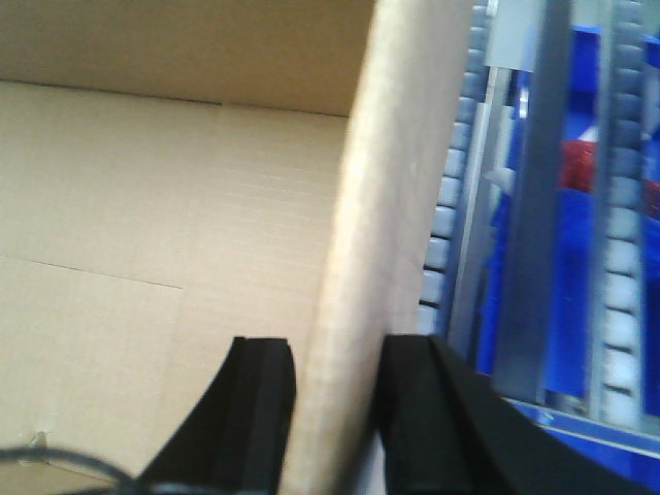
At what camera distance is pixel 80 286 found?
345 millimetres

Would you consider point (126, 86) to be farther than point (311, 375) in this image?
Yes

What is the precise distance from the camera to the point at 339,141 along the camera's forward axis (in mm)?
332

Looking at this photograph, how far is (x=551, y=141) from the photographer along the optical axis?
45.3 centimetres

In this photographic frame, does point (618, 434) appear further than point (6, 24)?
Yes

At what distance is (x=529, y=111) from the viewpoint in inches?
18.62

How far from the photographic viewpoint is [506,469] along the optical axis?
66 mm

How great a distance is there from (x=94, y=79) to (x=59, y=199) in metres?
0.087

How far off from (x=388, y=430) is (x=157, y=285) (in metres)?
0.270

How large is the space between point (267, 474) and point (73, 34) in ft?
0.958

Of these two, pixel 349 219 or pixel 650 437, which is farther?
pixel 650 437

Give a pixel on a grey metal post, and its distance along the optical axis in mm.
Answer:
(536, 206), 421 mm

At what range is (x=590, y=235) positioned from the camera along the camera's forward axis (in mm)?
471

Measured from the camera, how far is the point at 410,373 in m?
0.099

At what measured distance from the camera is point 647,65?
565 millimetres

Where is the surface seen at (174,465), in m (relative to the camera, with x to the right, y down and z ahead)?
(-0.022, 0.034, 0.073)

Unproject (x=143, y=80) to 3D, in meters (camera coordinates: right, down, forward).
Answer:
(-0.121, -0.097, 0.333)

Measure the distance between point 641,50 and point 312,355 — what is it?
25.22 inches
